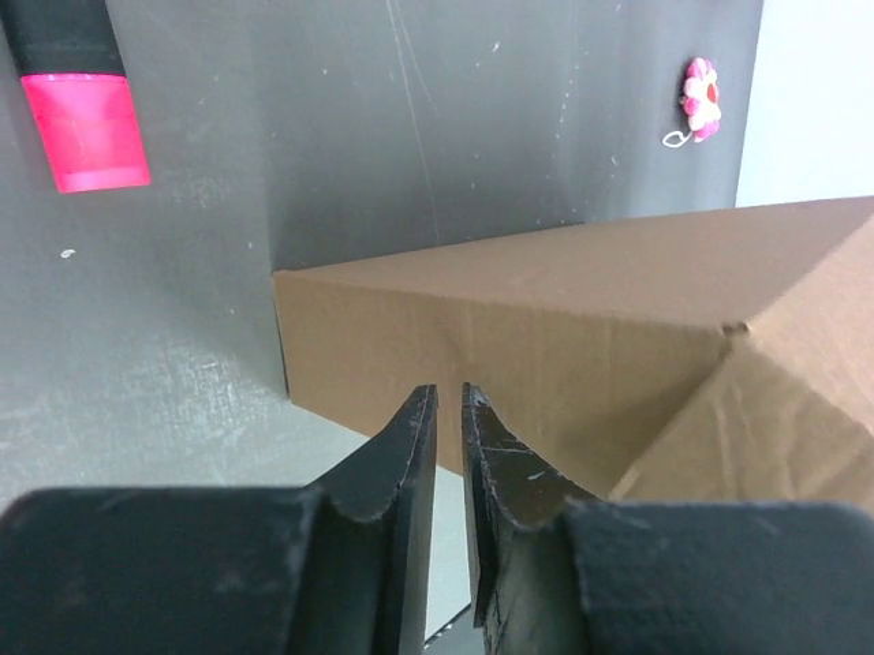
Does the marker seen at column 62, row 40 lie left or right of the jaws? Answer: left
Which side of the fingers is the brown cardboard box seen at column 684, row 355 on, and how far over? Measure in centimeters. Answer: right by 4.7
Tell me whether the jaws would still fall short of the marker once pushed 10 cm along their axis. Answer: Nope.
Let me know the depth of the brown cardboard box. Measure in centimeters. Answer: 10.6
